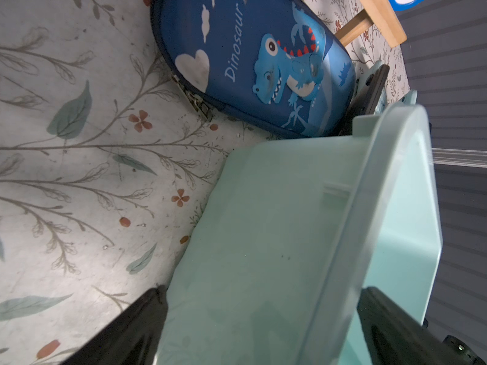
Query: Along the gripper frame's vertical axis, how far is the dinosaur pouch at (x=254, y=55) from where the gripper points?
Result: 9.8cm up
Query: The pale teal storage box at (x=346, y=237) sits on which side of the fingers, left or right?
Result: right
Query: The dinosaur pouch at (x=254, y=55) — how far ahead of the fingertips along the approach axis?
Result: 11.9cm
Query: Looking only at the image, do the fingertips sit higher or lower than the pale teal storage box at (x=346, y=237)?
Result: lower
